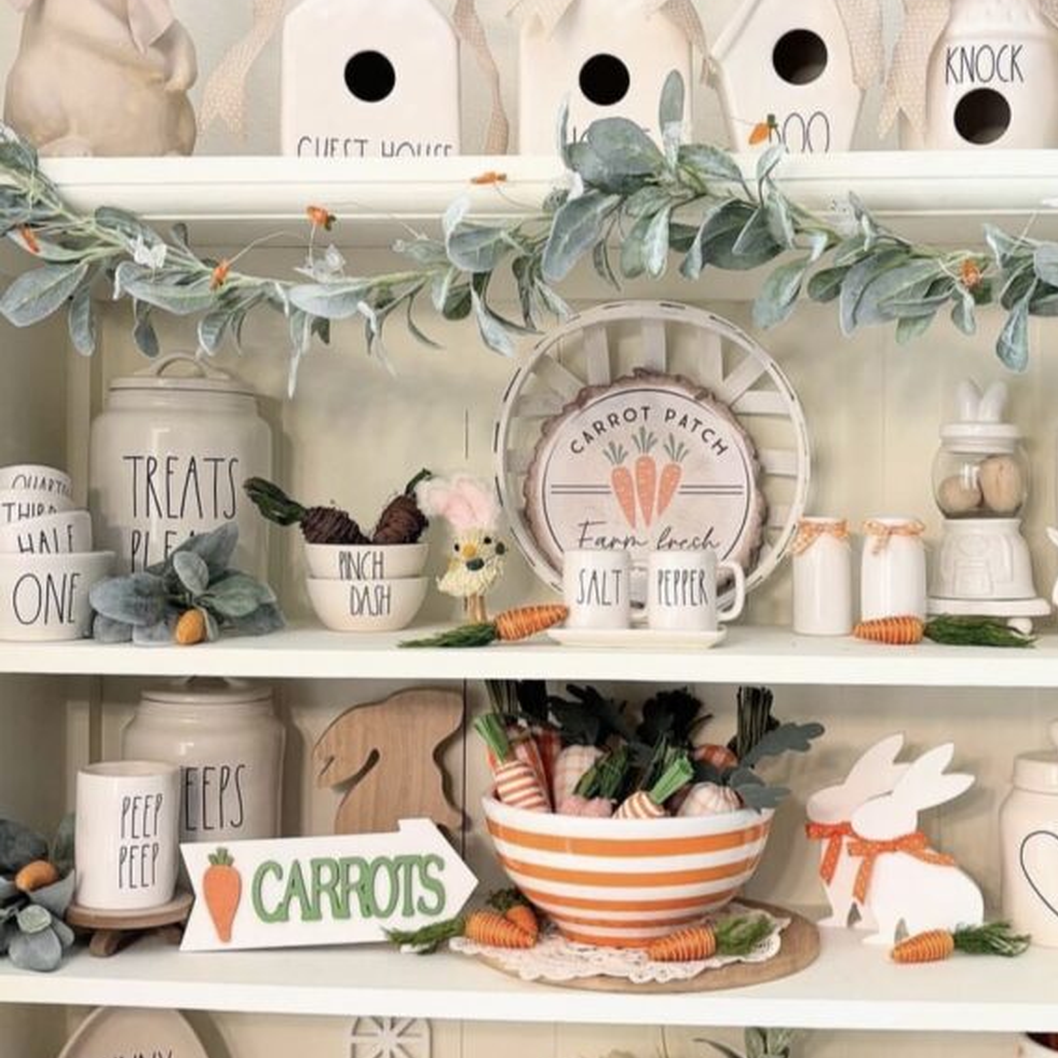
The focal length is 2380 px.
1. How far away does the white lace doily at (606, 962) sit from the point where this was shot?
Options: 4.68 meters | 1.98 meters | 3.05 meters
1.98 meters
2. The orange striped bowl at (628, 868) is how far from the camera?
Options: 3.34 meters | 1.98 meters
1.98 meters
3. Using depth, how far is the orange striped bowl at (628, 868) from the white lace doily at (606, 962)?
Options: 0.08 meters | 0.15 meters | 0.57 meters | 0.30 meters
0.08 meters
